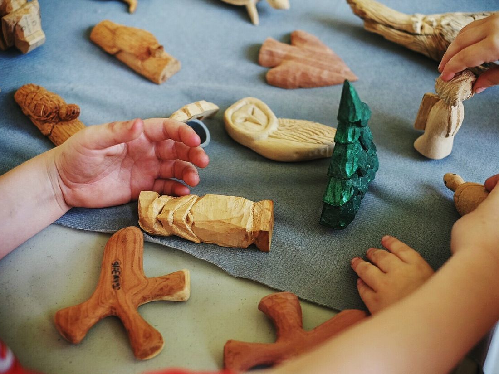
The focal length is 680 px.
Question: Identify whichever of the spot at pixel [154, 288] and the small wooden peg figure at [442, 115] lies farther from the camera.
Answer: The small wooden peg figure at [442, 115].

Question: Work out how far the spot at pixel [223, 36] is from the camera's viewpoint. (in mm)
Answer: Around 662 millimetres.

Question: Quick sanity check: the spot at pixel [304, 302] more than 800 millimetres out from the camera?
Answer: No.

